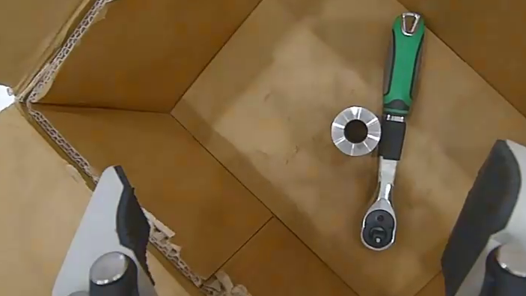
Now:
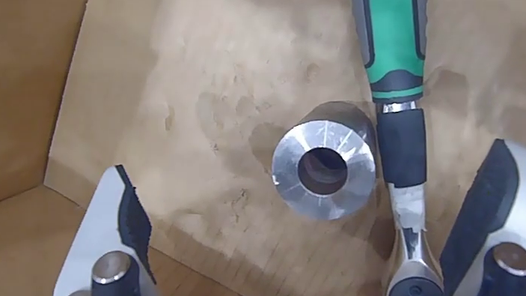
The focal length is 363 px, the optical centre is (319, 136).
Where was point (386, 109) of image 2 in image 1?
[388, 118]
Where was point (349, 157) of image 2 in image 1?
[370, 128]
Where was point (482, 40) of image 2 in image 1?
[441, 99]
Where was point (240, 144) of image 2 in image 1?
[305, 119]
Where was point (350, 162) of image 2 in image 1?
[370, 131]
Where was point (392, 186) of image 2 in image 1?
[381, 157]
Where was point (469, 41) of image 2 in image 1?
[435, 98]
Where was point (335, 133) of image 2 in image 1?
[367, 116]
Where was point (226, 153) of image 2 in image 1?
[294, 122]
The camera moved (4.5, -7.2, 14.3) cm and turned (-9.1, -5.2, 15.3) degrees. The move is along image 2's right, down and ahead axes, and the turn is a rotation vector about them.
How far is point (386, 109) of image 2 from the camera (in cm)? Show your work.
In image 1: (388, 118)
Lens distortion: small
Without the rotation = (388, 118) rotated by (9.1, 5.2, -15.3) degrees = (409, 36)
Parallax in y = 36 - 109 = -73 px
Pixels from centre = 36 - 136 = -100 px
Depth = (focal length · move down - pixels from centre · move ahead) / parallax = (363 · (-7.2) - (-100) · 14.3) / (-73) = (-2613.6 - (-1430)) / (-73) = -1183.6 / (-73) = 16.2 cm
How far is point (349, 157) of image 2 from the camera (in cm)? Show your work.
In image 1: (370, 128)
Lens distortion: small
Without the rotation = (370, 128) rotated by (9.1, 5.2, -15.3) degrees = (393, 51)
Parallax in y = 51 - 157 = -106 px
Pixels from centre = 51 - 136 = -85 px
Depth = (focal length · move down - pixels from centre · move ahead) / parallax = (363 · (-7.2) - (-85) · 14.3) / (-106) = (-2613.6 - (-1215.5)) / (-106) = -1398.1 / (-106) = 13.2 cm
